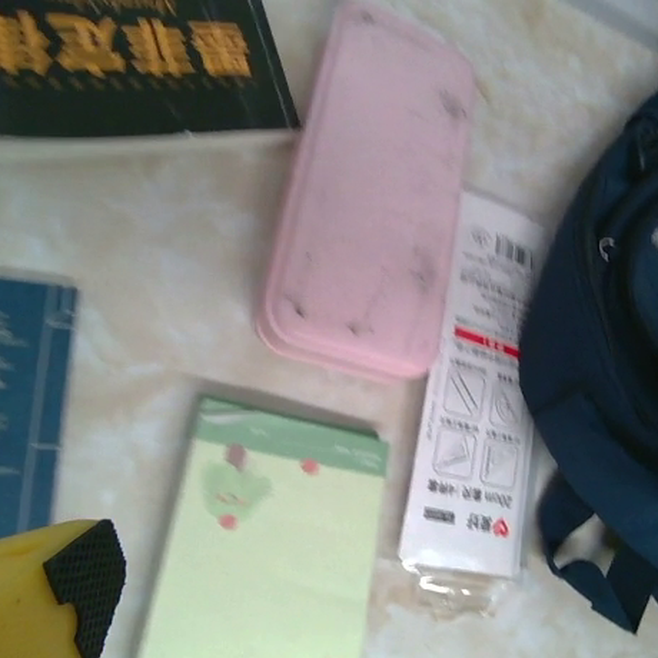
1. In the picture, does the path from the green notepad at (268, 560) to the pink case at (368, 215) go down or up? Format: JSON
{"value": "up"}
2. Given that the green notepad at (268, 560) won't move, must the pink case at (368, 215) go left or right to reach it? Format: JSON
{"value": "left"}
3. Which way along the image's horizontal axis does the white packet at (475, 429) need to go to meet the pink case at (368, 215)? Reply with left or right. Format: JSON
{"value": "left"}
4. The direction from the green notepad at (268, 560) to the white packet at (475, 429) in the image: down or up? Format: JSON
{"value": "up"}
